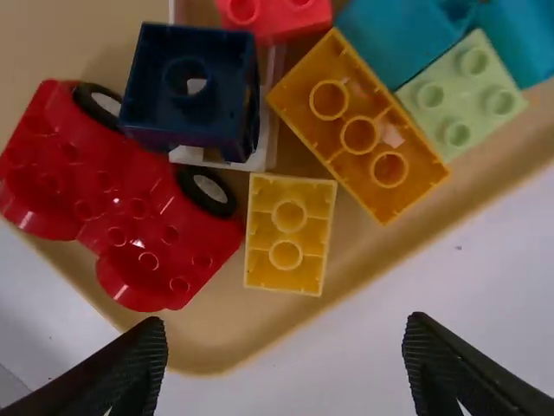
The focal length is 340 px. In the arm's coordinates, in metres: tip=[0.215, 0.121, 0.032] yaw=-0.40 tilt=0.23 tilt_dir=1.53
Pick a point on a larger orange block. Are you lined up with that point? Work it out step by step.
Larger orange block: pixel (363, 113)
Spot straight below the gripper: (294, 272)
Offset right in the picture ≈ 0.024 m
Offset up in the picture ≈ 0.061 m
Picture right, in the arm's axes = (cos(yaw), sin(yaw)) = (cos(-0.40), sin(-0.40)) = (0.921, -0.389)
Picture up, in the arm's axes = (-sin(yaw), cos(yaw)) = (0.389, 0.921)
Move = offset right × picture right + offset up × picture up = 0.024 × (0.921, -0.389) + 0.061 × (0.389, 0.921) = (0.046, 0.047) m
Goal = tip + move = (0.215, 0.121) + (0.046, 0.047) = (0.261, 0.168) m
Distance to move = √(0.046² + 0.047²) = 0.066 m
Lined up (within 0.02 m)? 0.066 ≥ 0.02, so no
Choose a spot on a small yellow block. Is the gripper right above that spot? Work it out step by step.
Small yellow block: pixel (289, 233)
Spot straight below the gripper: (294, 272)
Offset right in the picture ≈ -0.002 m
Offset up in the picture ≈ 0.017 m
Picture right, in the arm's axes = (cos(yaw), sin(yaw)) = (cos(-0.40), sin(-0.40)) = (0.921, -0.389)
Picture up, in the arm's axes = (-sin(yaw), cos(yaw)) = (0.389, 0.921)
Move = offset right × picture right + offset up × picture up = -0.002 × (0.921, -0.389) + 0.017 × (0.389, 0.921) = (0.005, 0.016) m
Goal = tip + move = (0.215, 0.121) + (0.005, 0.016) = (0.220, 0.137) m
Distance to move = √(0.005² + 0.016²) = 0.017 m
Lined up (within 0.02 m)? 0.017 < 0.02, so yes
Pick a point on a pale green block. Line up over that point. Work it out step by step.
Pale green block: pixel (472, 83)
Spot straight below the gripper: (294, 272)
Offset right in the picture ≈ 0.058 m
Offset up in the picture ≈ 0.070 m
Picture right, in the arm's axes = (cos(yaw), sin(yaw)) = (cos(-0.40), sin(-0.40)) = (0.921, -0.389)
Picture up, in the arm's axes = (-sin(yaw), cos(yaw)) = (0.389, 0.921)
Move = offset right × picture right + offset up × picture up = 0.058 × (0.921, -0.389) + 0.070 × (0.389, 0.921) = (0.081, 0.042) m
Goal = tip + move = (0.215, 0.121) + (0.081, 0.042) = (0.296, 0.163) m
Distance to move = √(0.081² + 0.042²) = 0.091 m
Lined up already (within 0.02 m)? 0.091 ≥ 0.02, so no
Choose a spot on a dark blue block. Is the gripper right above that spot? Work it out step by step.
Dark blue block: pixel (155, 129)
Spot straight below the gripper: (294, 272)
Offset right in the picture ≈ -0.037 m
Offset up in the picture ≈ 0.056 m
Picture right, in the arm's axes = (cos(yaw), sin(yaw)) = (cos(-0.40), sin(-0.40)) = (0.921, -0.389)
Picture up, in the arm's axes = (-sin(yaw), cos(yaw)) = (0.389, 0.921)
Move = offset right × picture right + offset up × picture up = -0.037 × (0.921, -0.389) + 0.056 × (0.389, 0.921) = (-0.012, 0.066) m
Goal = tip + move = (0.215, 0.121) + (-0.012, 0.066) = (0.203, 0.187) m
Distance to move = √((-0.012)² + 0.066²) = 0.067 m
Lined up (within 0.02 m)? 0.067 ≥ 0.02, so no
